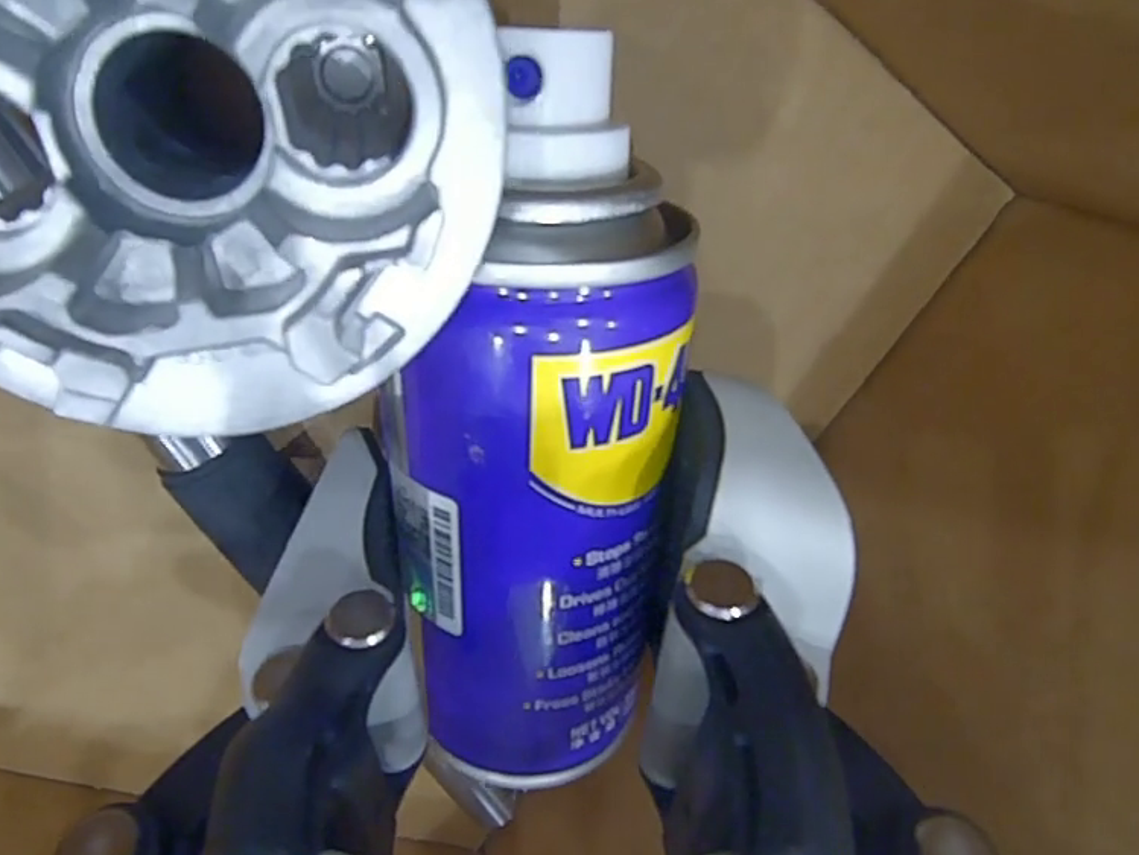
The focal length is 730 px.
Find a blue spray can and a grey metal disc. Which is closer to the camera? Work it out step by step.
Blue spray can: at (522, 387), depth ~ 9.2 cm
Grey metal disc: at (128, 113), depth ~ 6.5 cm
Compare the depths: 6.5 < 9.2
Closer to the camera: grey metal disc
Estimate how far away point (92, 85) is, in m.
0.060
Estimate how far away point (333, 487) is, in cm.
10.8
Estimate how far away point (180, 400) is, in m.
0.072
